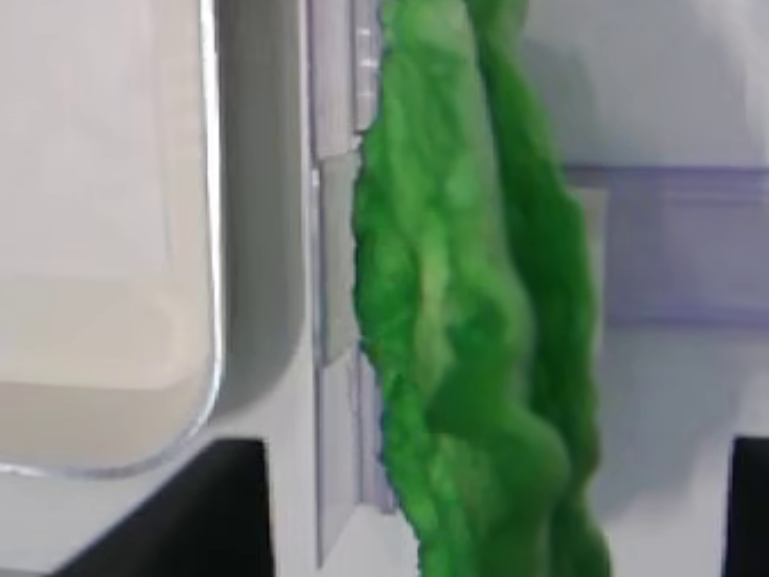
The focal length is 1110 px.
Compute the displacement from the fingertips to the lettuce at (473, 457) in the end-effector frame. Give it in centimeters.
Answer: 0.2 cm left, 1.2 cm up, 0.8 cm back
